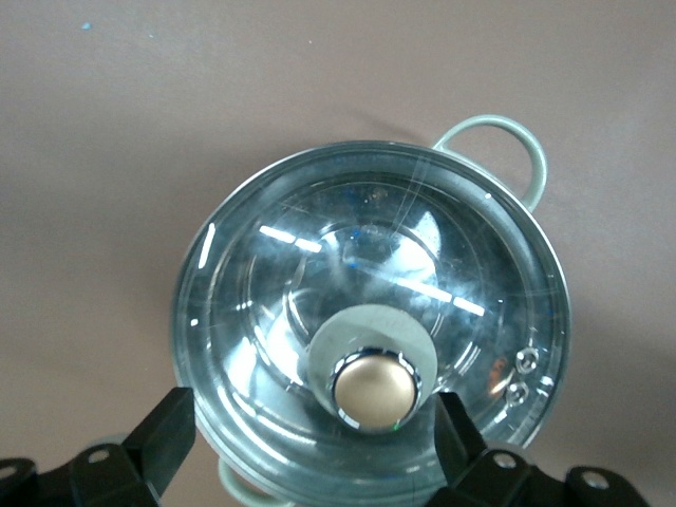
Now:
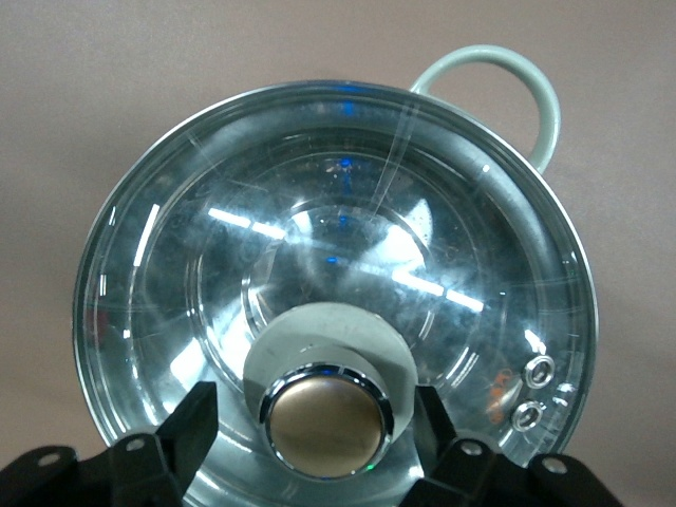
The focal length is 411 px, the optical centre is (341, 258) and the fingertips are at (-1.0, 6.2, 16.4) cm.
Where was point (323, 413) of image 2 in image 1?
[372, 382]
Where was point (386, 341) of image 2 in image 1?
[415, 334]
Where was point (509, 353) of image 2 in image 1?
[504, 346]
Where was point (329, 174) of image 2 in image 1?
[360, 199]
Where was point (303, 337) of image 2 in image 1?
[355, 329]
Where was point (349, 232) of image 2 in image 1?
[375, 247]
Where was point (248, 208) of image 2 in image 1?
[292, 226]
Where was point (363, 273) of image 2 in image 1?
[387, 281]
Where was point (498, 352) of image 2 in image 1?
[496, 345]
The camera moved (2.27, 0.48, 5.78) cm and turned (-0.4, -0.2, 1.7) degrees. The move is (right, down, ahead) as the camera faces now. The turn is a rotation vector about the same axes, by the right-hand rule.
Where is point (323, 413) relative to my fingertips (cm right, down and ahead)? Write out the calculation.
In image 1: (372, 382)
Lens distortion: small
Without the rotation = (372, 382) rotated by (0.4, 0.2, -1.7) degrees = (377, 378)
Parallax in x = 377 - 323 = 54 px
Pixels from centre = 377 - 341 = 36 px
Depth = (focal length * move right - pixels from centre * move ahead) / parallax = (411 * 2.27 - 36 * 5.78) / 54 = (932.97 - 208.08) / 54 = 724.89 / 54 = 13.4 cm
Right of the camera = (x - centre x) * depth / focal length = (323 - 341) * 13.4 / 411 = -0.6 cm
Down from the camera = (y - centre y) * depth / focal length = (413 - 258) * 13.4 / 411 = 5.1 cm
From the fingertips = (right, down, depth) - fingertips = (-0.6, 5.1, 13.4) - (-1.0, 6.2, 16.4) = (0.4, -1.1, -3.0) cm
If I closed now, would that point be between the fingertips? maybe
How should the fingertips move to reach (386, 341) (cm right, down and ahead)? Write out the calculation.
In image 1: (415, 334)
Lens distortion: small
Without the rotation = (415, 334) rotated by (0.4, 0.2, -1.7) degrees = (419, 329)
Parallax in x = 419 - 386 = 33 px
Pixels from centre = 419 - 341 = 78 px
Depth = (focal length * move right - pixels from centre * move ahead) / parallax = (411 * 2.27 - 78 * 5.78) / 33 = (932.97 - 450.84) / 33 = 482.13 / 33 = 14.6 cm
Right of the camera = (x - centre x) * depth / focal length = (386 - 341) * 14.6 / 411 = 1.6 cm
Down from the camera = (y - centre y) * depth / focal length = (341 - 258) * 14.6 / 411 = 2.9 cm
From the fingertips = (right, down, depth) - fingertips = (1.6, 2.9, 14.6) - (-1.0, 6.2, 16.4) = (2.6, -3.3, -1.8) cm
If I closed now, would that point be between the fingertips? no
